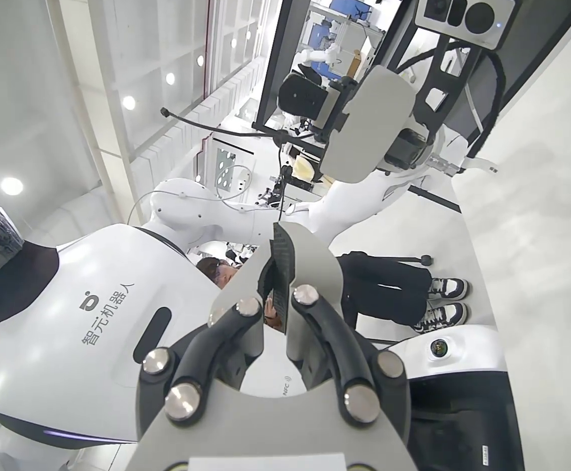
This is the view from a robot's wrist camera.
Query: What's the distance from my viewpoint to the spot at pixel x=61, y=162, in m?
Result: Measured from the camera, the spot at pixel x=61, y=162 is 2.38 m away.
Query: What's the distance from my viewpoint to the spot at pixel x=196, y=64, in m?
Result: Measured from the camera, the spot at pixel x=196, y=64 is 3.74 m away.
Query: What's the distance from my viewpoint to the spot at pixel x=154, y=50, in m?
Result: Measured from the camera, the spot at pixel x=154, y=50 is 2.85 m away.
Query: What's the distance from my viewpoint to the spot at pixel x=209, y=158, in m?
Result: Measured from the camera, the spot at pixel x=209, y=158 is 4.81 m away.
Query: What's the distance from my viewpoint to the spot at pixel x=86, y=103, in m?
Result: Measured from the camera, the spot at pixel x=86, y=103 is 2.26 m away.
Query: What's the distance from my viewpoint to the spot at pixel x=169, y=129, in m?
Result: Measured from the camera, the spot at pixel x=169, y=129 is 3.70 m away.
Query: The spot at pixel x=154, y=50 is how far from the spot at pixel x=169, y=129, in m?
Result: As the crow flies, the spot at pixel x=169, y=129 to the spot at pixel x=154, y=50 is 1.13 m.
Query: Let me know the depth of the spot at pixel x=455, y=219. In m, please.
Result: Measured from the camera, the spot at pixel x=455, y=219 is 1.20 m away.
